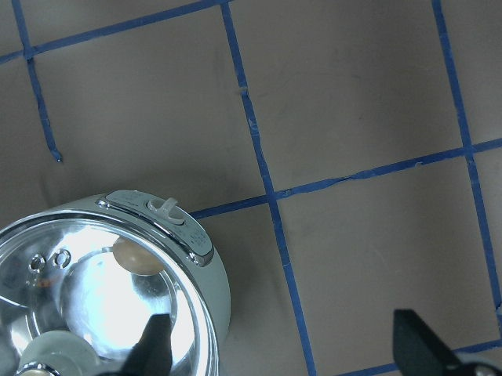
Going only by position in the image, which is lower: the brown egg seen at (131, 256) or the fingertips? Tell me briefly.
The fingertips are lower in the image.
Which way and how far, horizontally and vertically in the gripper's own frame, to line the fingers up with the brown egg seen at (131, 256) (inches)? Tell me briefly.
Go 5.3in to the left and 1.2in down.
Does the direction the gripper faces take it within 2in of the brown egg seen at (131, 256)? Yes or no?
no
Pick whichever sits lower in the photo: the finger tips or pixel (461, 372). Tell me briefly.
Pixel (461, 372) is lower in the photo.
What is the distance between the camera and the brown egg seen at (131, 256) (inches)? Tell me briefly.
It's about 14.4in away.
